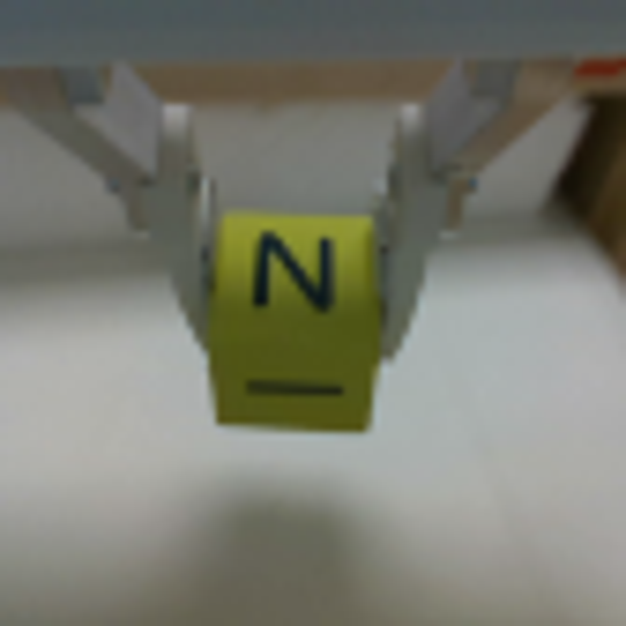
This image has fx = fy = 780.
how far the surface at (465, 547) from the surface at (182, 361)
About 12 centimetres

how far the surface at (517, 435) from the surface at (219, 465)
About 10 centimetres

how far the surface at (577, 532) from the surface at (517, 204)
About 15 centimetres

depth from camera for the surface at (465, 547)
About 24 centimetres

